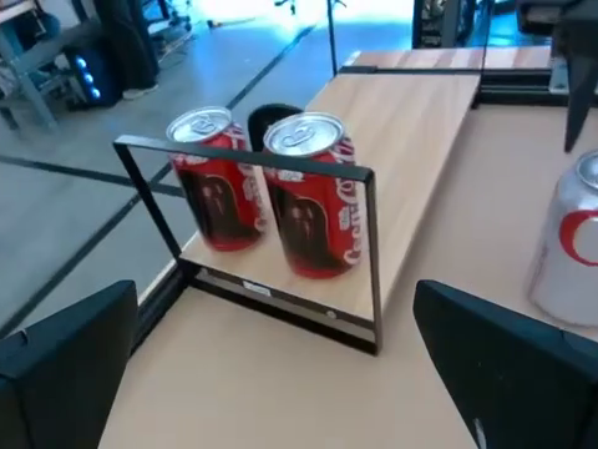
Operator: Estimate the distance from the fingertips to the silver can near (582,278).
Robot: 26.8 centimeters
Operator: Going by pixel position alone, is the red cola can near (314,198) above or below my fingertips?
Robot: above
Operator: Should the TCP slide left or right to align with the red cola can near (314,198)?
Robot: right
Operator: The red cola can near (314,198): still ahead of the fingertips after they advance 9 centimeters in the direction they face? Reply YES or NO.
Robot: YES
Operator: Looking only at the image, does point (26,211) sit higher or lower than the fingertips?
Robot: higher
